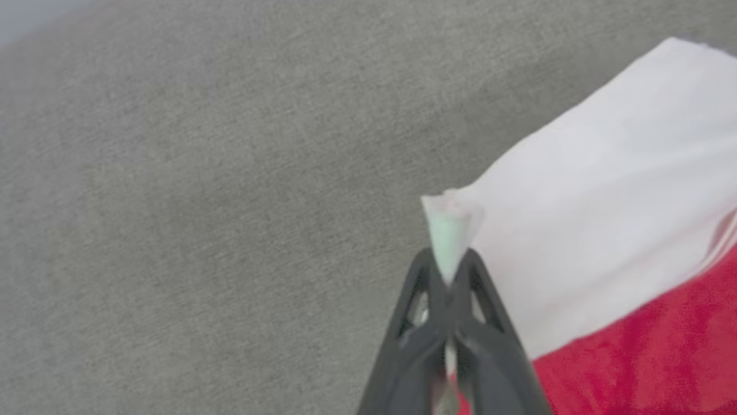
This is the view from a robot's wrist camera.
The spot at x=350, y=377 closer than the spot at x=104, y=110? yes
what is distance of the spot at x=486, y=59 to the camera The estimated depth of the spot at x=486, y=59 from the camera is 24.0 cm.
Relative to the camera, is the spot at x=18, y=310 nearer than the spot at x=344, y=279? no
What's the distance to the spot at x=156, y=291 from the camera position? Along the camera's viewing axis, the spot at x=156, y=291 is 25.9 cm out.
At what distance from the camera does the spot at x=82, y=280 appear? The spot at x=82, y=280 has a depth from the camera of 27.1 cm.
how far is the spot at x=344, y=279 from the spot at x=82, y=280 in real life The distance of the spot at x=82, y=280 from the spot at x=344, y=279 is about 13.9 cm.
